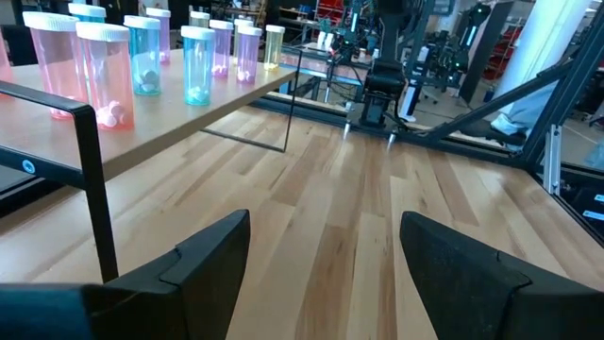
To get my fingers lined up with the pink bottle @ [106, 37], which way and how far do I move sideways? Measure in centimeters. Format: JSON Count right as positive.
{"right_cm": -12}
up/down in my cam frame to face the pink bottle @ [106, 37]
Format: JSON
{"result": "up"}
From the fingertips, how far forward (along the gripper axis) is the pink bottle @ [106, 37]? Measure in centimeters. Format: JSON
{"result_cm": 9}
